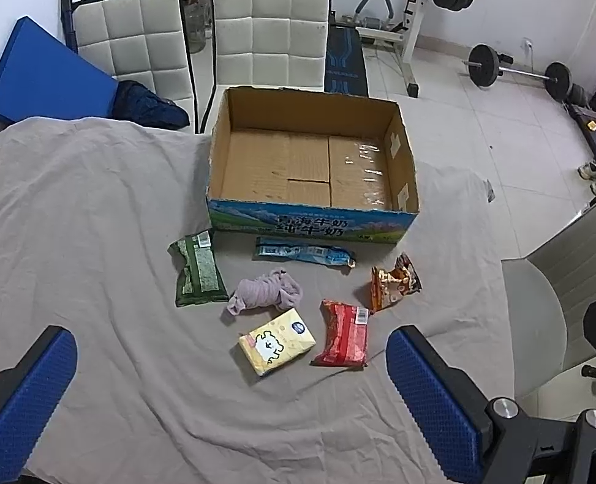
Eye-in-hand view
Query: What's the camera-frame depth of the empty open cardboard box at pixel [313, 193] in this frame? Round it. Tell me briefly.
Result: 0.68 meters from the camera.
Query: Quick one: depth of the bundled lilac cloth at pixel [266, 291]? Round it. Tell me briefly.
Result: It's roughly 0.55 meters from the lens.
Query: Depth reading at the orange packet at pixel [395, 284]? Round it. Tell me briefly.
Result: Maybe 0.58 meters.
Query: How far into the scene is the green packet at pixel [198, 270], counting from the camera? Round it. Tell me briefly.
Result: Somewhere near 0.56 meters.
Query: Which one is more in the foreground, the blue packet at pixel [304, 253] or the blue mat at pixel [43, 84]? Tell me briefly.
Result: Going with the blue packet.
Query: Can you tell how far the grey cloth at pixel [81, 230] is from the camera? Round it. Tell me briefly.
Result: The grey cloth at pixel [81, 230] sits about 0.58 meters away.
